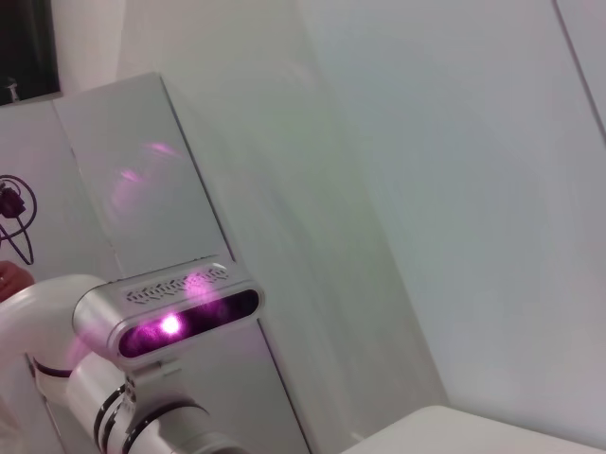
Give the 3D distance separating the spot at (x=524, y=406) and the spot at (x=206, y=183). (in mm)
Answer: About 1275 mm.
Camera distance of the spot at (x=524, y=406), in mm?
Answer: About 672 mm.
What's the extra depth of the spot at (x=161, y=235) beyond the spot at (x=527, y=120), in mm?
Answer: About 1216 mm.
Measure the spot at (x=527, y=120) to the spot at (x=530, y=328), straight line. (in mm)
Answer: About 228 mm.
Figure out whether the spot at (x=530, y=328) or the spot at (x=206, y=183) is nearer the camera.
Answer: The spot at (x=530, y=328).
